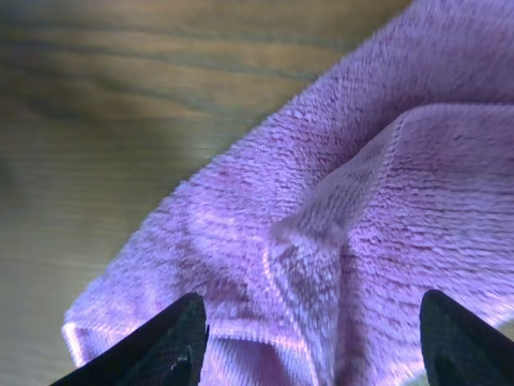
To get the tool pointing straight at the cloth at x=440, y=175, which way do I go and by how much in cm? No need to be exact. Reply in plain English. Correction is 5 cm right and 2 cm up.
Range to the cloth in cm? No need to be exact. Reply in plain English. Its depth is about 14 cm.
